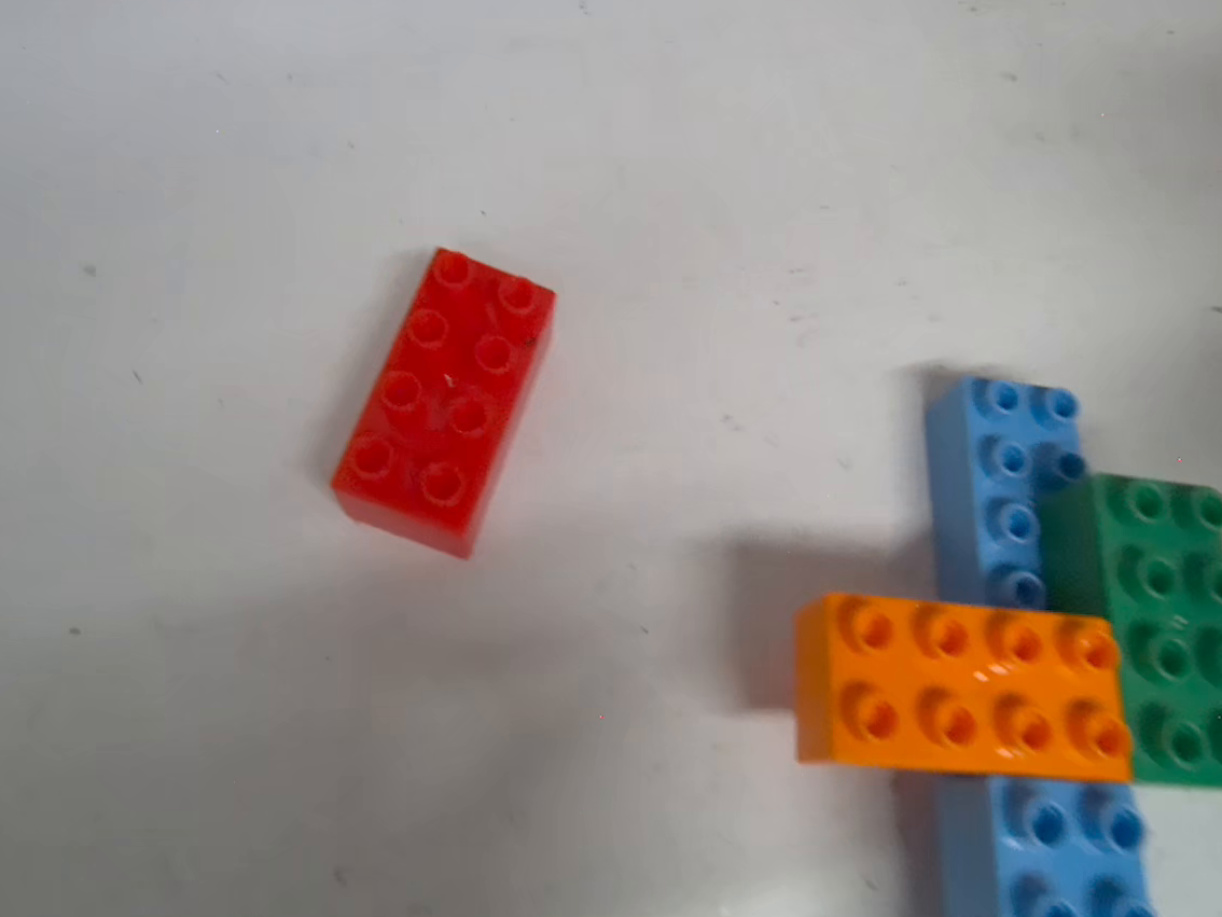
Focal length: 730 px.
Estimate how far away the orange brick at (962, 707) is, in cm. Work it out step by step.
Real span ≈ 3.2 cm
Edge pixels: (958, 772), (970, 607)
Apparent span = √((970 − 958)² + (772 − 607)²) = 165 px
Distance from the camera = focal length × real span / apparent span = 730 × 3.2 / 165 = 14.2 cm
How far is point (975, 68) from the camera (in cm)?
24.9
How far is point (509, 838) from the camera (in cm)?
16.1
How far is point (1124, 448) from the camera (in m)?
0.21
